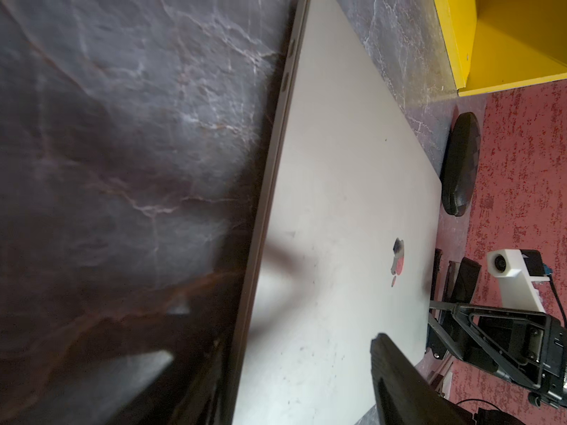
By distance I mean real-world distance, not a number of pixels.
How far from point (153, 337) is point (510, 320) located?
33.9cm

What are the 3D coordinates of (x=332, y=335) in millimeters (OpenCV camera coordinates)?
(28, 64, 131)

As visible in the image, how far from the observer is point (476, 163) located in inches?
13.60

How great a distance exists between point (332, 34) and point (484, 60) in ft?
1.34

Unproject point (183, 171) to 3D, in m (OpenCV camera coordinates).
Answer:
(-0.035, -0.014, 0.086)

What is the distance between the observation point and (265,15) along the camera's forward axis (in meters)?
0.10

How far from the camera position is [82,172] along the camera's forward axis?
68mm

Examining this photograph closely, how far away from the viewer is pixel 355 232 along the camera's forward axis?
142 mm

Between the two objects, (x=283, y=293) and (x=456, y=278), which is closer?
(x=283, y=293)

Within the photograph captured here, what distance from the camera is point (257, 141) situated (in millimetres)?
106

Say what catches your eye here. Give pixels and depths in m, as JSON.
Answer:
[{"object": "laptop lid", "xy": [349, 176], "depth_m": 0.133}]

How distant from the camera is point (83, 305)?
71 millimetres

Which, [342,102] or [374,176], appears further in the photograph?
[374,176]

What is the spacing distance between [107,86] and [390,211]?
175 mm

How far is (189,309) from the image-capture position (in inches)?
3.66

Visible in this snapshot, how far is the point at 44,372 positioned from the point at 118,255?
0.102 feet

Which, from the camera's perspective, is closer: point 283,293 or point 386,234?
point 283,293

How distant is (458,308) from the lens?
0.802 feet
